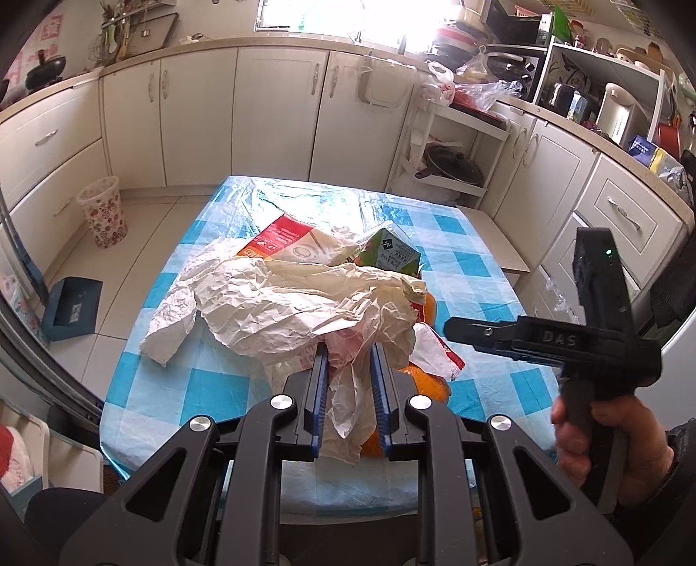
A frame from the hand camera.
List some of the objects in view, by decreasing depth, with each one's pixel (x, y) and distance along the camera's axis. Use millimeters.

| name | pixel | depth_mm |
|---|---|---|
| black frying pan | [442, 160] | 998 |
| white storage rack | [419, 120] | 883 |
| orange fruit | [430, 307] | 277 |
| red and white packet | [288, 238] | 252 |
| green box | [385, 250] | 224 |
| red and white packet | [430, 353] | 211 |
| orange fruit | [437, 388] | 191 |

